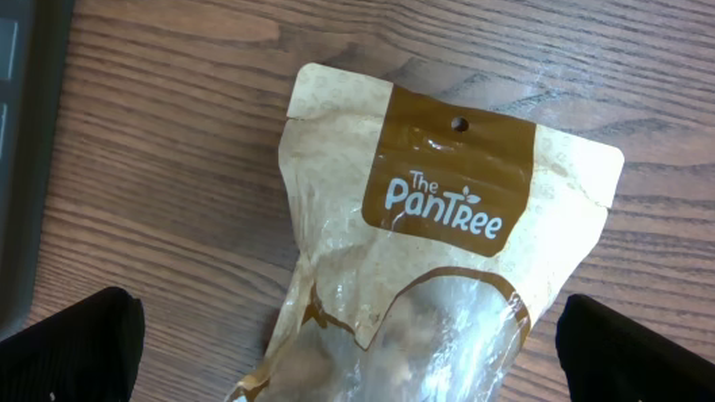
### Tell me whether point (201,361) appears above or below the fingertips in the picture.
In the picture, point (201,361) is below the fingertips.

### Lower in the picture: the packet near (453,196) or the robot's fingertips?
The robot's fingertips are lower in the picture.

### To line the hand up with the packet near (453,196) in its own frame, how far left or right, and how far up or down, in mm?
Move 46 millimetres right and 23 millimetres down.

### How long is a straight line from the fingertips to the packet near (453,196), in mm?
About 102 millimetres from the packet near (453,196).

